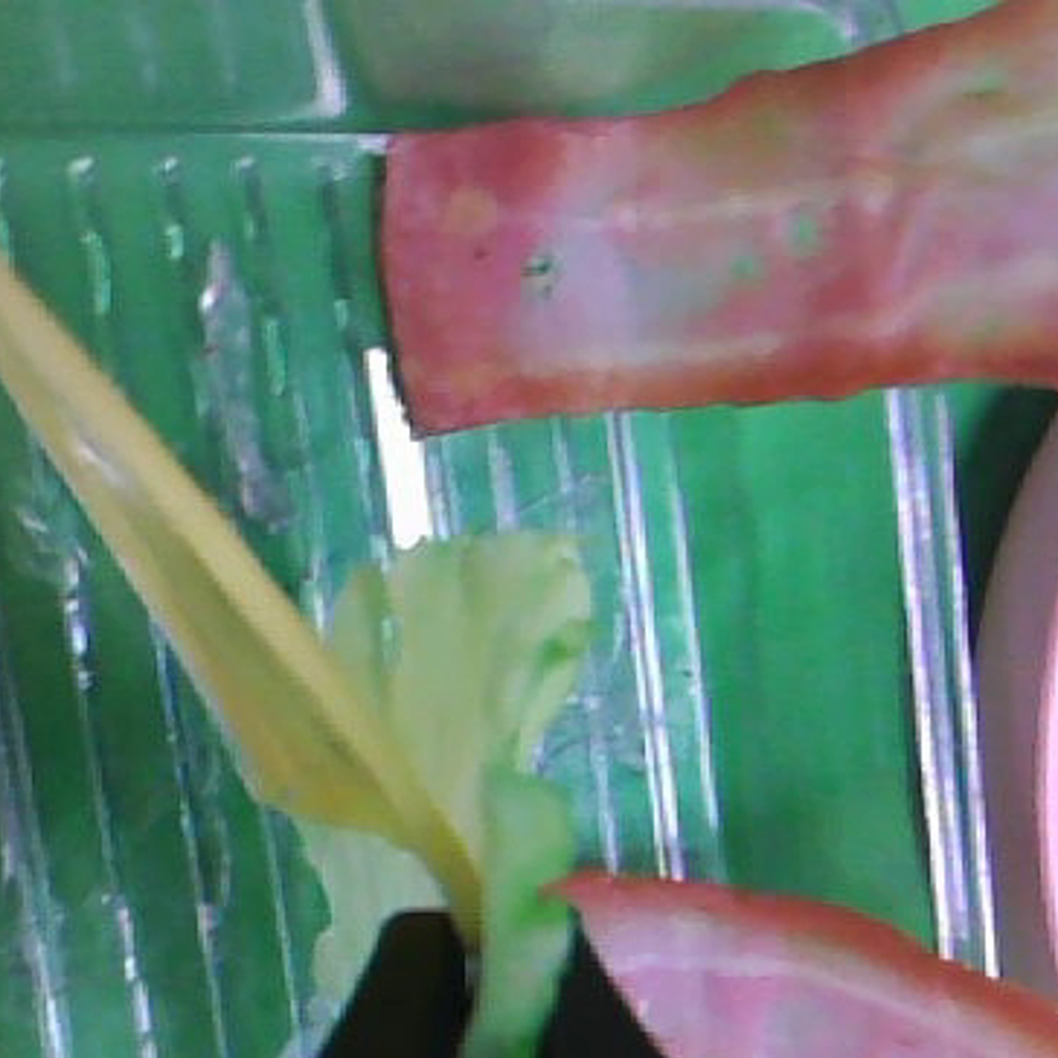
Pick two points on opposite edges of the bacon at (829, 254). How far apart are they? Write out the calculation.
Real span: about 4.2 cm
Edge pixels: (817, 66), (839, 394)
Span in the image = sqrt((839 - 817)^2 + (394 - 66)^2) = 329 px
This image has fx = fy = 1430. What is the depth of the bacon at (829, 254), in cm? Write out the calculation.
Depth = focal length * real span / span in the image = 1430 * 4.2 / 329 = 18.3 cm
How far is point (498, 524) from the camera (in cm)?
21.4
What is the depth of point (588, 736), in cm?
22.4
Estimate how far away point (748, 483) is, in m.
0.24
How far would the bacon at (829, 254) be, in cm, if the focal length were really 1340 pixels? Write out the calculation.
Depth = focal length * real span / span in the image = 1340 * 4.2 / 329 = 17.1 cm
